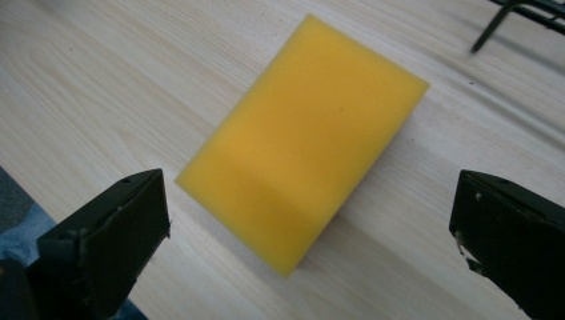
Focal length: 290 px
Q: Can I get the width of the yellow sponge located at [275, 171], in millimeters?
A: Approximately 67 mm.
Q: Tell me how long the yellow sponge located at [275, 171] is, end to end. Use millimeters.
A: It's 106 mm long.
